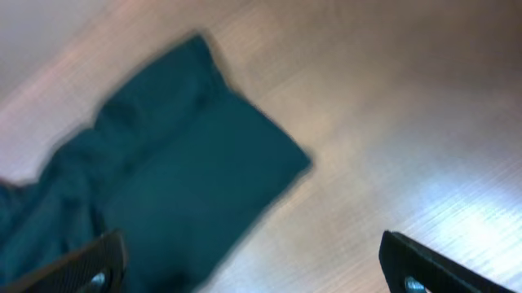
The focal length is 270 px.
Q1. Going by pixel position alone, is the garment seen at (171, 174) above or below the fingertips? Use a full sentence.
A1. In the photo, the garment seen at (171, 174) is above the fingertips.

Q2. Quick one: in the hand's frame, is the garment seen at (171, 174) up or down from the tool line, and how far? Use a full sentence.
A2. The up/down move of the end effector in its own frame that lines it up with the garment seen at (171, 174) is 12.4 centimetres down.

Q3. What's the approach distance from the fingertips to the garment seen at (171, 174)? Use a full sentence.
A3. Counting only the direction the gripper points, the garment seen at (171, 174) is ahead of the jaw tips by 25.5 centimetres.

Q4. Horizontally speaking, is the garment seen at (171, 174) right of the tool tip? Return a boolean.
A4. False

